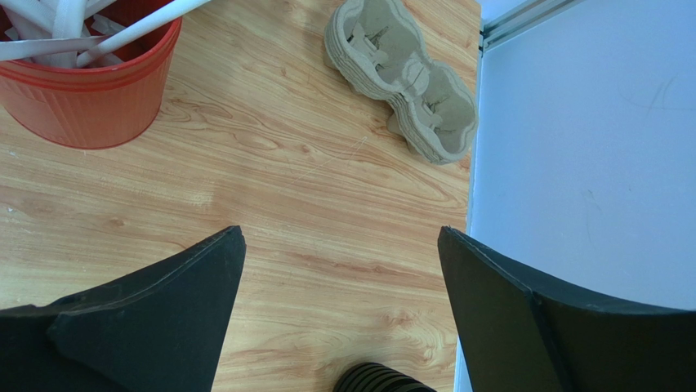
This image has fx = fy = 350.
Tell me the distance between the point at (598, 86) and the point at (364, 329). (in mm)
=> Approximately 429mm.
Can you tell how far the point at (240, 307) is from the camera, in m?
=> Approximately 0.321m.
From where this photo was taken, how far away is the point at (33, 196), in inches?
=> Approximately 9.9in.
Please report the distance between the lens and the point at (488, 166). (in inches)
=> Approximately 22.1in.
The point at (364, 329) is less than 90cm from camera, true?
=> Yep.
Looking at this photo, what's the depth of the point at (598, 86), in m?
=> Approximately 0.455m.
